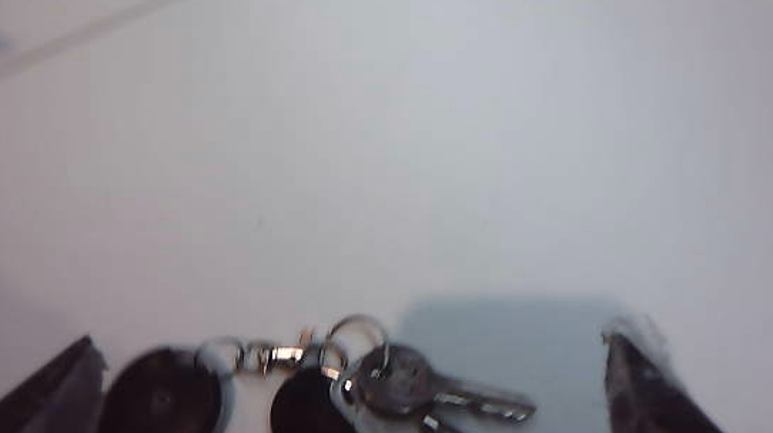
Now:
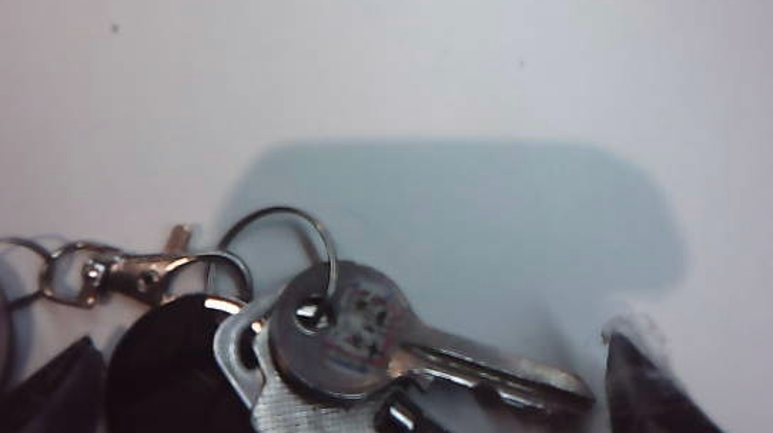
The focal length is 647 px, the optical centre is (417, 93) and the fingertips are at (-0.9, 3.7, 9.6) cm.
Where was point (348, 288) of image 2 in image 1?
[396, 358]
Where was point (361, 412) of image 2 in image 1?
[410, 421]
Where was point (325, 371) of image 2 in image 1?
[388, 400]
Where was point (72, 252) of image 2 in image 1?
[252, 346]
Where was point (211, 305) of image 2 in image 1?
[324, 372]
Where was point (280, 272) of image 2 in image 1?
[359, 352]
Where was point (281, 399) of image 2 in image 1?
[368, 417]
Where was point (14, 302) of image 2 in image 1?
[224, 376]
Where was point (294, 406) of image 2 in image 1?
[375, 420]
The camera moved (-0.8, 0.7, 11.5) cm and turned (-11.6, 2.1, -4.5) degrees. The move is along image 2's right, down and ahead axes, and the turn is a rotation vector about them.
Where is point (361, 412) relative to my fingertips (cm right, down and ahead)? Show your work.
Same point in image 1: (410, 421)
Lens distortion: small
With the camera's turn undone = (410, 421) rotated by (11.6, -2.1, 4.5) degrees = (369, 268)
Disparity in y = 268 - 412 = -144 px
Pixels from centre = 268 - 93 = 175 px
Depth = (focal length * move down - pixels from centre * move ahead) / disparity = (647 * 0.7 - 175 * 11.5) / (-144) = (452.9 - 2012.5) / (-144) = -1559.6 / (-144) = 10.8 cm
Right of the camera = (x - centre x) * depth / focal length = (361 - 417) * 10.8 / 647 = -0.9 cm
Down from the camera = (y - centre y) * depth / focal length = (412 - 93) * 10.8 / 647 = 5.3 cm
Offset = (right, down, depth) - fingertips = (-0.9, 5.3, 10.8) - (-0.9, 3.7, 9.6) = (0.0, 1.6, 1.2) cm
Between the fingers? no
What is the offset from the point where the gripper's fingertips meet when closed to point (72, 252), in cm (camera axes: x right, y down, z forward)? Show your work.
Same point in image 1: (252, 346)
Lens distortion: small
With the camera's turn undone = (252, 346) rotated by (11.6, -2.1, 4.5) degrees = (222, 192)
Disparity in x = 222 - 72 = 150 px
Pixels from centre = 222 - 417 = -195 px
Depth = (focal length * move right - pixels from centre * move ahead) / disparity = (647 * (-0.8) - (-195) * 11.5) / 150 = (-517.6 - (-2242.5)) / 150 = 1724.9 / 150 = 11.5 cm
Right of the camera = (x - centre x) * depth / focal length = (72 - 417) * 11.5 / 647 = -6.1 cm
Down from the camera = (y - centre y) * depth / focal length = (252 - 93) * 11.5 / 647 = 2.8 cm
Offset = (right, down, depth) - fingertips = (-6.1, 2.8, 11.5) - (-0.9, 3.7, 9.6) = (-5.2, -0.9, 1.9) cm
Between the fingers? no
